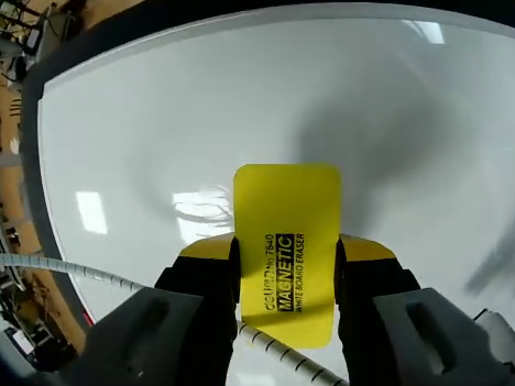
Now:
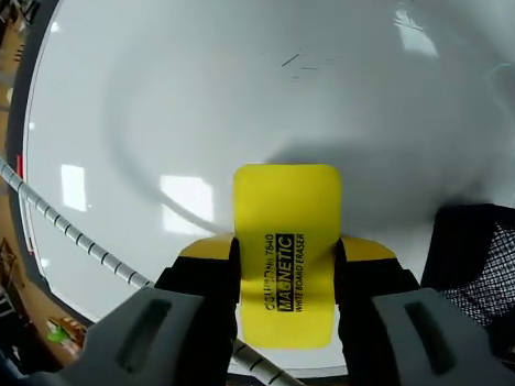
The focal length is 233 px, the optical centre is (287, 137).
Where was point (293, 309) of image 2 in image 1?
moved
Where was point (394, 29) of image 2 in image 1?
hidden
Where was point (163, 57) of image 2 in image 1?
hidden
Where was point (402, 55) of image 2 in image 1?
hidden
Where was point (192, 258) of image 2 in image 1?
on the gripper
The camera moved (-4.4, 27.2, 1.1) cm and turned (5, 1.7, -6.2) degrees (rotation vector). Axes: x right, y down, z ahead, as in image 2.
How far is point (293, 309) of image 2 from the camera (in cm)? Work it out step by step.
Same point in image 1: it moved, so can't triangulate
Depth by eye ≈ 8.6 cm
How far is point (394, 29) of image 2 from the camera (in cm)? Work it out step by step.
Same point in image 1: hidden, so can't triangulate
Depth by eye ≈ 15.1 cm
